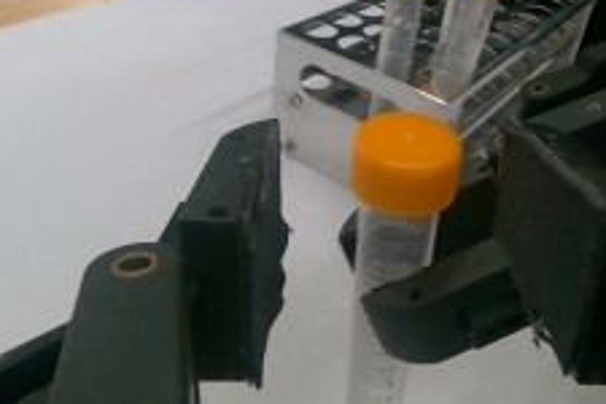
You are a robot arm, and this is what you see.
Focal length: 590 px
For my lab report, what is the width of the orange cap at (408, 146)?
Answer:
0.020 m
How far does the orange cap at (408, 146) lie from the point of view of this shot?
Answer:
0.112 m
